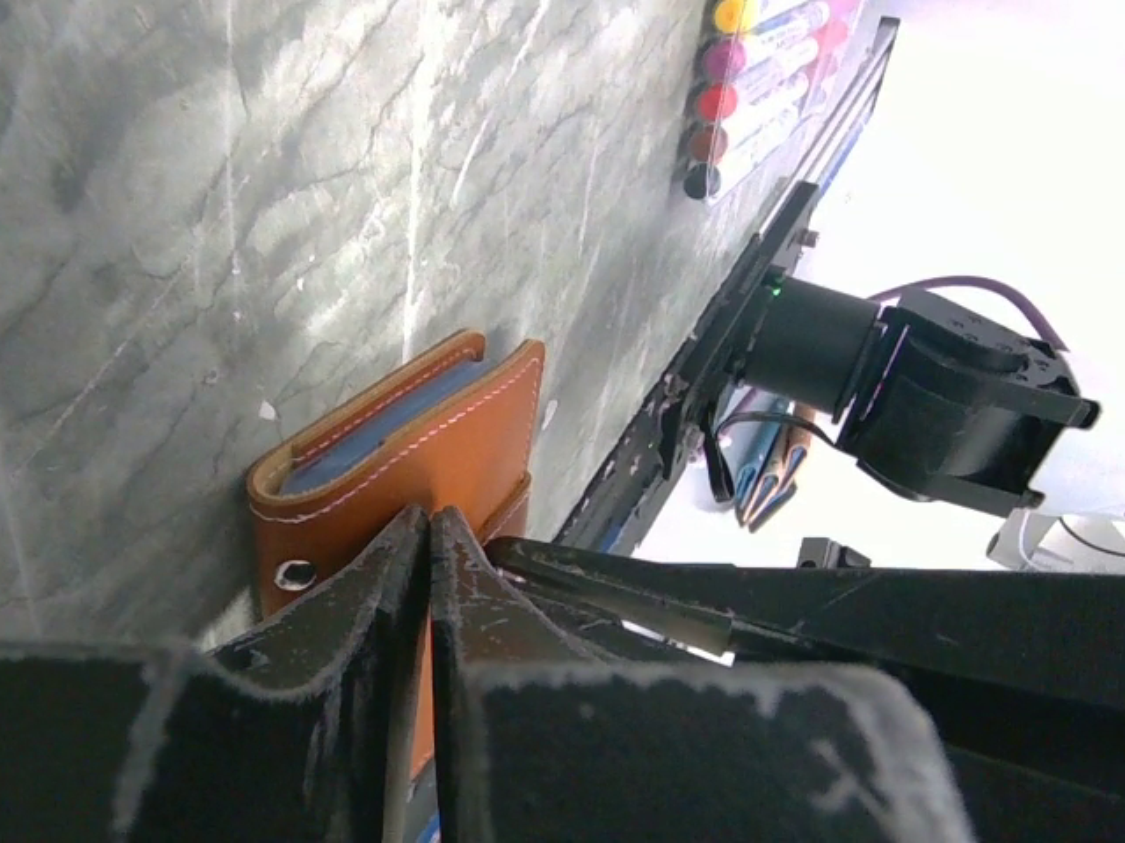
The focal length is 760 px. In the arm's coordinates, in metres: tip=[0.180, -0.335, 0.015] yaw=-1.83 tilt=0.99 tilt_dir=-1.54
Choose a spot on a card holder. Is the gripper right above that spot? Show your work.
Card holder: at (420, 443)
Spot straight below the gripper: (363, 485)
Offset right in the image ≈ 0.003 m
Offset up in the image ≈ 0.016 m
Image right, in the arm's axes = (cos(yaw), sin(yaw)) = (cos(-1.83), sin(-1.83)) = (-0.256, -0.967)
Image up, in the arm's axes = (-sin(yaw), cos(yaw)) = (0.967, -0.256)
Move = offset right · image right + offset up · image up = 0.003 · (-0.256, -0.967) + 0.016 · (0.967, -0.256) = (0.015, -0.007) m
New position = tip + move = (0.180, -0.335) + (0.015, -0.007) = (0.195, -0.342) m
Length of the move = √(0.015² + (-0.007)²) = 0.017 m
Lined up (within 0.02 m)? 0.017 < 0.02, so yes
